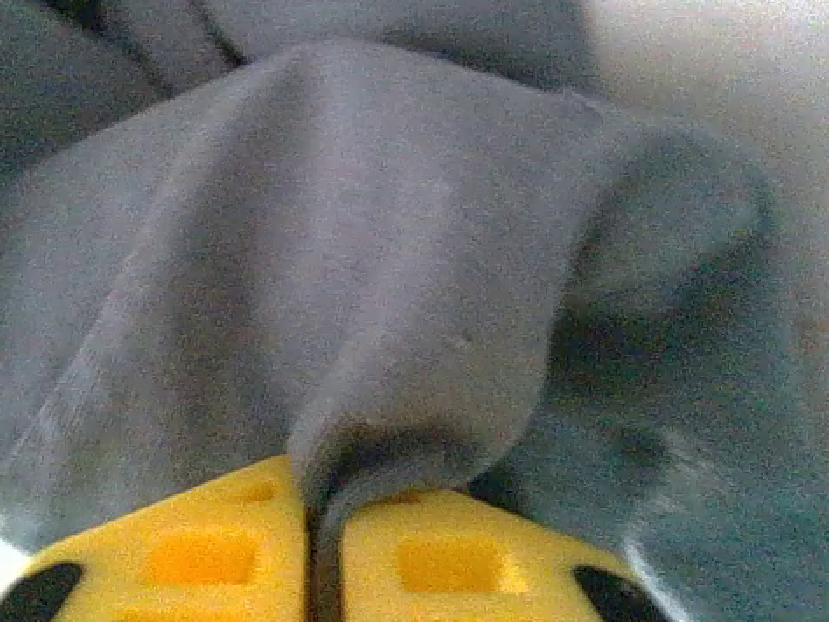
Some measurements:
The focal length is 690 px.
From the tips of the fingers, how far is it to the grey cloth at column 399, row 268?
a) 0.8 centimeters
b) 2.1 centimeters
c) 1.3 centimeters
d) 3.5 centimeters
d)

